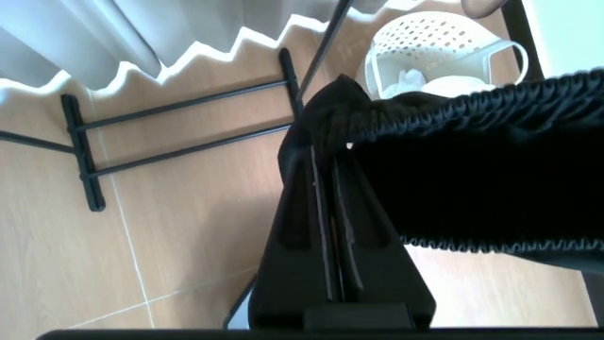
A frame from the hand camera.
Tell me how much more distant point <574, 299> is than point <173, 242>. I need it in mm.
Approximately 157 millimetres.

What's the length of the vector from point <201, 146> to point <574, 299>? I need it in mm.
They're about 1525 millimetres apart.

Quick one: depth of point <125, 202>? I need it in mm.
Point <125, 202> sits about 1020 millimetres away.

